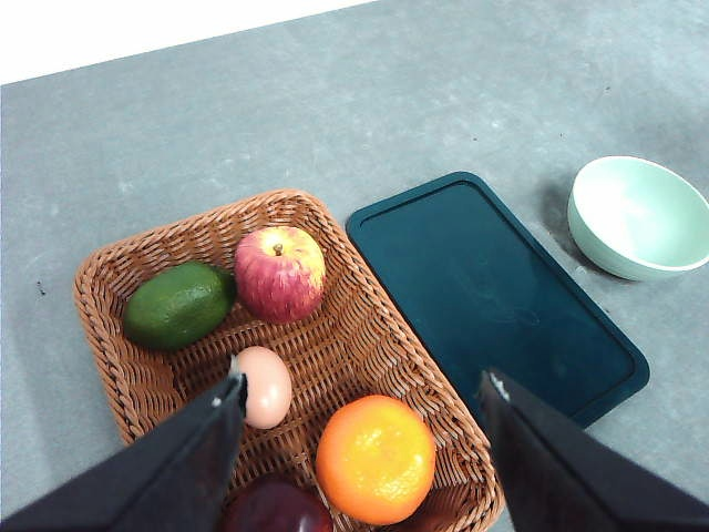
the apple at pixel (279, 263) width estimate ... 7 cm
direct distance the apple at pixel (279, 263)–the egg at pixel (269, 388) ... 9 cm
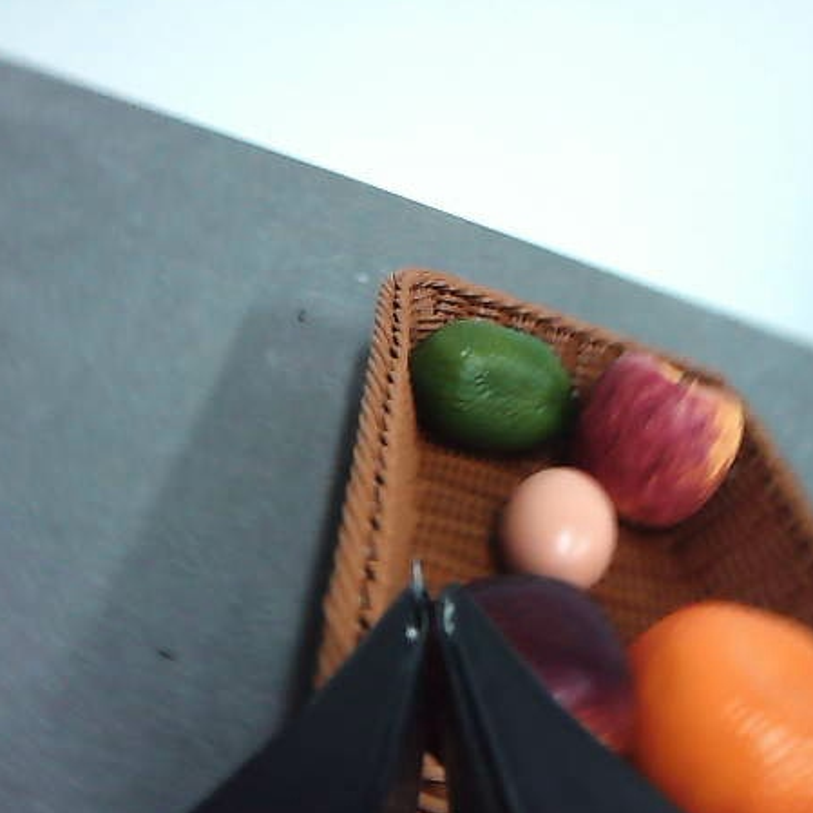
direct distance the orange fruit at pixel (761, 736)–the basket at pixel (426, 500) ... 16 cm
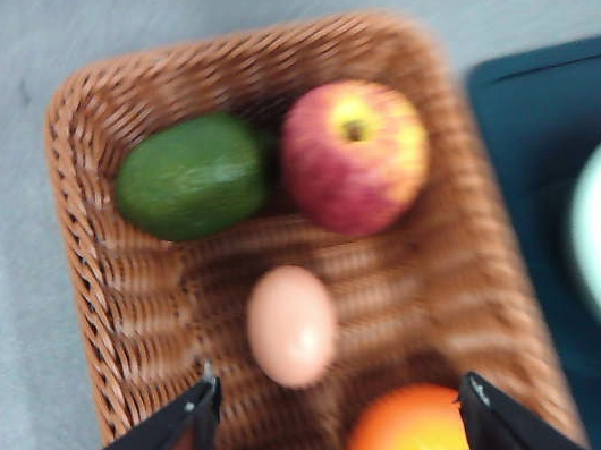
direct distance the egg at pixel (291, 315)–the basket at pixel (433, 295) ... 8 cm
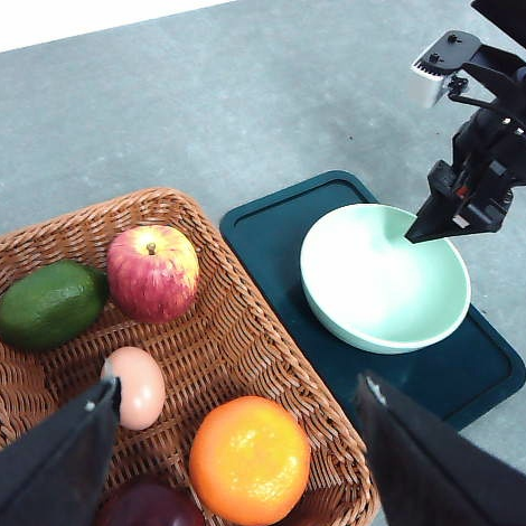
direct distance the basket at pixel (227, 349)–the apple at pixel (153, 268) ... 9 cm
